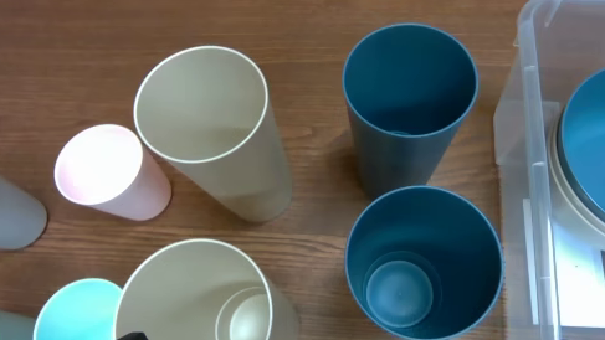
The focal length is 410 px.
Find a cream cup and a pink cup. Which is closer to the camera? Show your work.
Cream cup: pixel (196, 322), depth: about 32.9 cm
Pink cup: pixel (111, 171), depth: about 36.6 cm
Compare the depths: 32.9 < 36.6
Answer: cream cup
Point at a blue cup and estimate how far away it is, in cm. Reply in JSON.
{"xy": [424, 263], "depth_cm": 37.3}
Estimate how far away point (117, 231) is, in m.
0.416
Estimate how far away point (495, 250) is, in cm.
23.4
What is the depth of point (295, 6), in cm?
50.0
